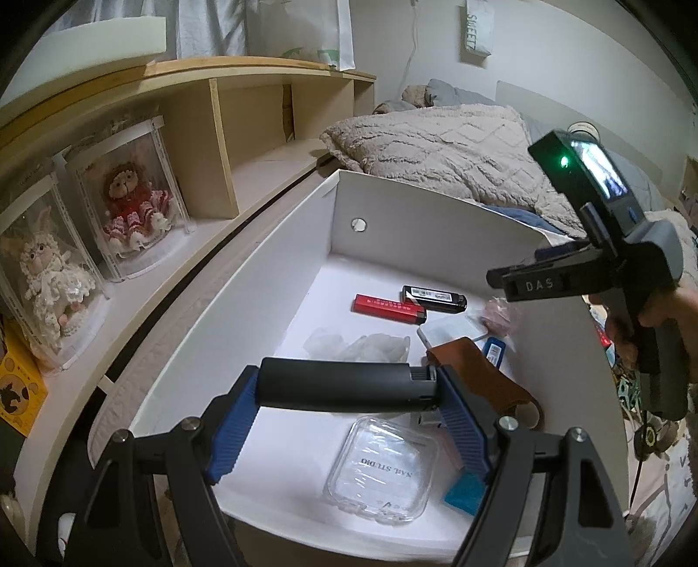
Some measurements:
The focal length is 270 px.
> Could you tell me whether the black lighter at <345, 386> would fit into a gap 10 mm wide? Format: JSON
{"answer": false}
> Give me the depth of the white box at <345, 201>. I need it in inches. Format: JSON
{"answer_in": 11.8}
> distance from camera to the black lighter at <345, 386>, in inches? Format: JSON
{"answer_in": 4.1}
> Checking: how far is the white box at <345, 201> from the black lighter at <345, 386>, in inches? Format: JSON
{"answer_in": 9.7}
